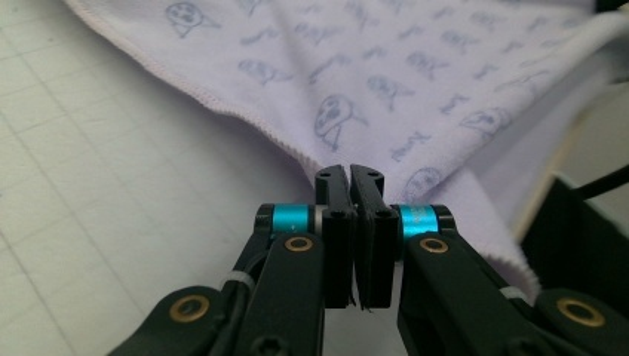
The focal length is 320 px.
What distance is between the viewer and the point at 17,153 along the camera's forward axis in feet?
0.417

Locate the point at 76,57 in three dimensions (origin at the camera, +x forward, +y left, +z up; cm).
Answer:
(16.1, 12.0, 6.1)

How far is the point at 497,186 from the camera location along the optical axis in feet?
0.557

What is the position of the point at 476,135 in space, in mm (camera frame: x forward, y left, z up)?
(178, -91, 23)

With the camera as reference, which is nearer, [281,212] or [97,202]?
[281,212]

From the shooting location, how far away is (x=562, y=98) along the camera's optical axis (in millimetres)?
241

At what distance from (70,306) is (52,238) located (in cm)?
2.6

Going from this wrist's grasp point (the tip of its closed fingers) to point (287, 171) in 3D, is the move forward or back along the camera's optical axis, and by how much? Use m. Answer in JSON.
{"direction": "forward", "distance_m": 0.034}

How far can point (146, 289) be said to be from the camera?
11.0 cm

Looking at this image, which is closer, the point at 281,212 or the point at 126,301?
the point at 281,212

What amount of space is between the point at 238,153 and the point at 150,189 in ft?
0.131

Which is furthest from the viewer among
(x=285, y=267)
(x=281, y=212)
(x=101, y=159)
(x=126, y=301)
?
(x=101, y=159)

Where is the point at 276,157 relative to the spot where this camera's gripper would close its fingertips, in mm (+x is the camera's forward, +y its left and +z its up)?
(38, 28, 15)

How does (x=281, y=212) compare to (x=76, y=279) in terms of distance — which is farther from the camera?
(x=76, y=279)

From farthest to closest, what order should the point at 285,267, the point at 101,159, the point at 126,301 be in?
the point at 101,159
the point at 126,301
the point at 285,267

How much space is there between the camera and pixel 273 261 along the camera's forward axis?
2.56 inches

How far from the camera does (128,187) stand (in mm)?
129

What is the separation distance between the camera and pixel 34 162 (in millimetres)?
127

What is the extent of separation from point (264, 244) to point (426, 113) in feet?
0.476

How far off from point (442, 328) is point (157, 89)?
0.529 ft

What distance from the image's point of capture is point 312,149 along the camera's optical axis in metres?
0.151

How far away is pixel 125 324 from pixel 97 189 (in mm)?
54

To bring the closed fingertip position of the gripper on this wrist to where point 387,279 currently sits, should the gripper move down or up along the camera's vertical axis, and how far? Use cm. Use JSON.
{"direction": "down", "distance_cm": 1.9}

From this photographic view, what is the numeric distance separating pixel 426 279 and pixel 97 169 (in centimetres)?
13.2

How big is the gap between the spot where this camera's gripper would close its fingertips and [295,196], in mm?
34

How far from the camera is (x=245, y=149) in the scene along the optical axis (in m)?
0.151

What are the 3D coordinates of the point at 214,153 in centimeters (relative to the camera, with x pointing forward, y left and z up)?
(14.6, 4.5, 1.1)
